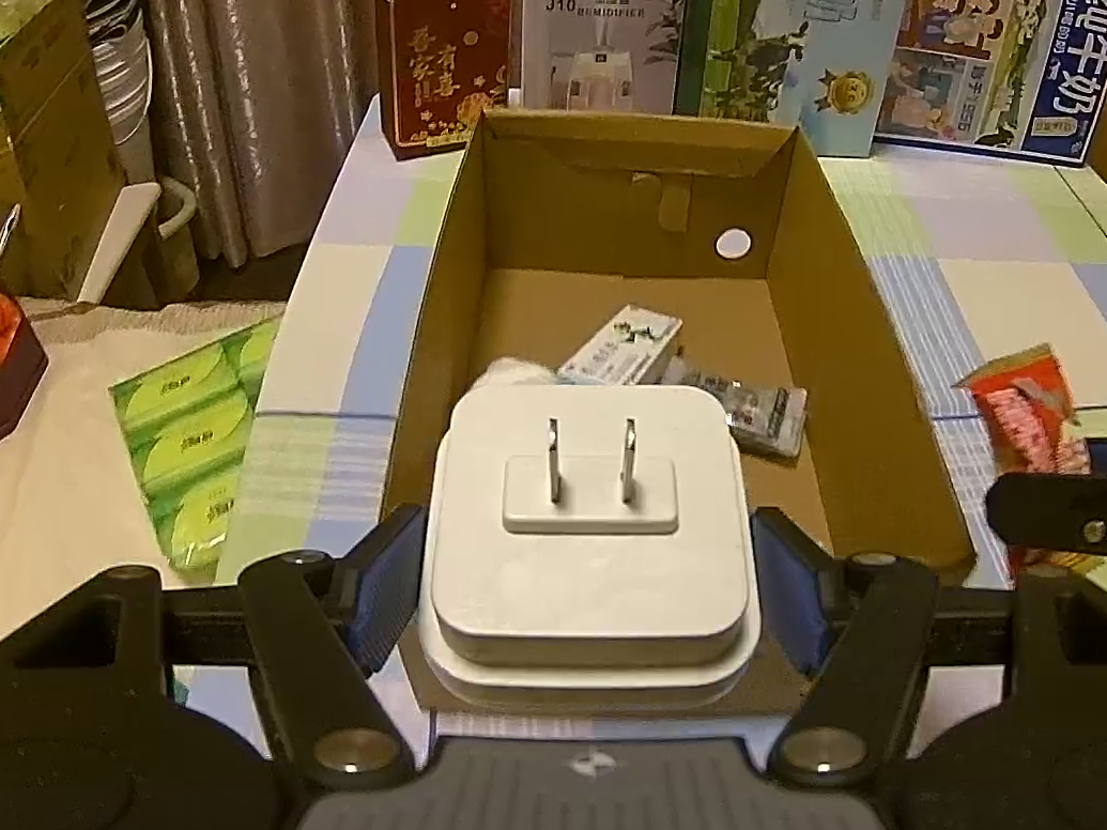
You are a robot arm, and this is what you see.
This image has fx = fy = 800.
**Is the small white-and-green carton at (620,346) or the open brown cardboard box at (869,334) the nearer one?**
the open brown cardboard box

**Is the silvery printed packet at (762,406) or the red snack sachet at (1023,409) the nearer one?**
the red snack sachet

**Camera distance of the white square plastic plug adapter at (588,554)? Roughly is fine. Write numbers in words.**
twelve centimetres

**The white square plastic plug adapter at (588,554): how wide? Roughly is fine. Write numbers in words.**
five centimetres

